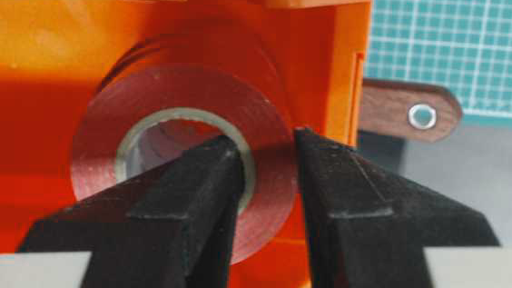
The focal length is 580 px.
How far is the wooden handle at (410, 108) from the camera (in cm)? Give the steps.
Physical span ≈ 2.6 cm
Edge pixels: (407, 137), (414, 83)
Span in the image = sqrt((414 - 407)^2 + (137 - 83)^2) = 54 px
Depth = focal length * physical span / span in the image = 580 * 2.6 / 54 = 27.9 cm
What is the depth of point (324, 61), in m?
0.198
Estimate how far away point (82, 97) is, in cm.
24.4
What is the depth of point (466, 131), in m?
0.458
